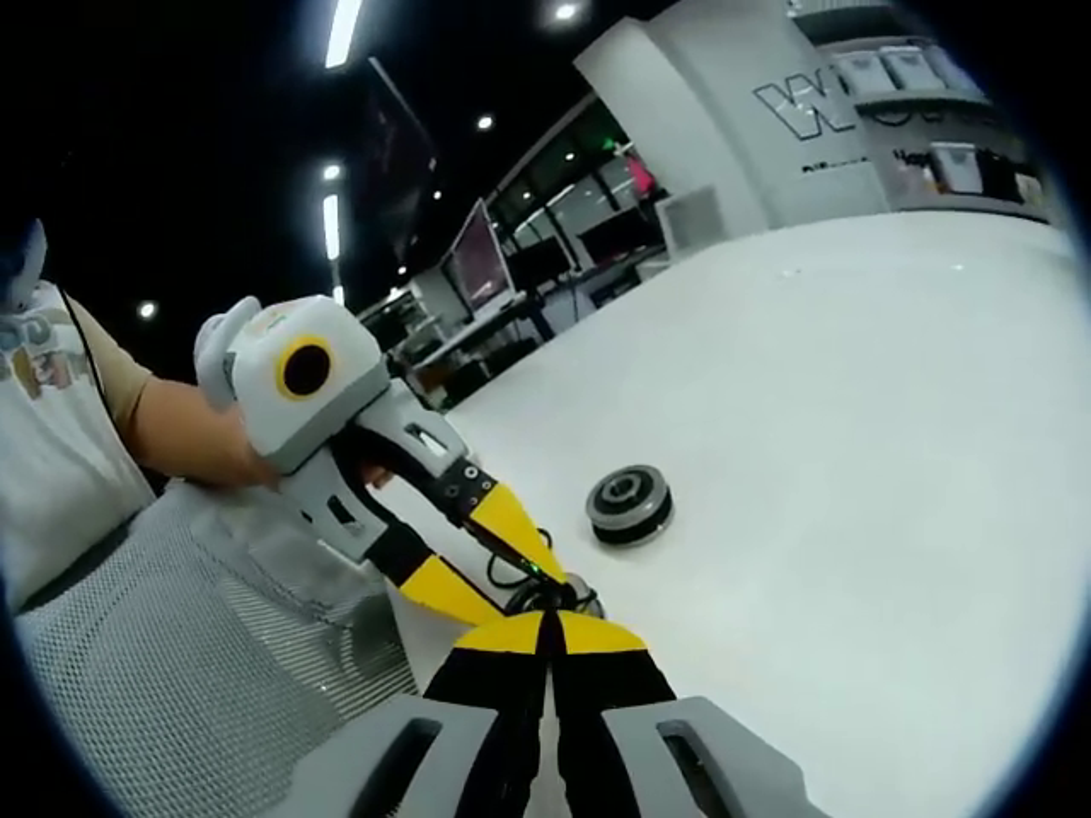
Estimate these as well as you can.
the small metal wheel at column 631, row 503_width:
40 millimetres.
